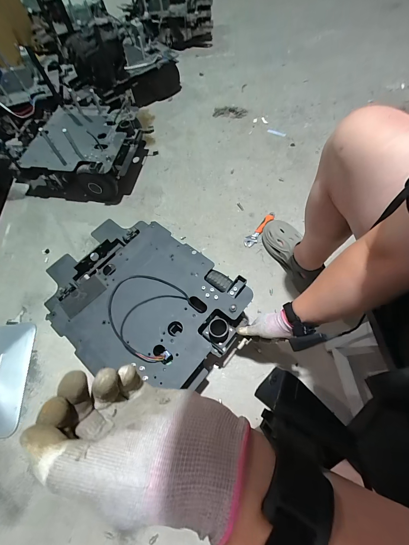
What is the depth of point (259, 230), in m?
0.949
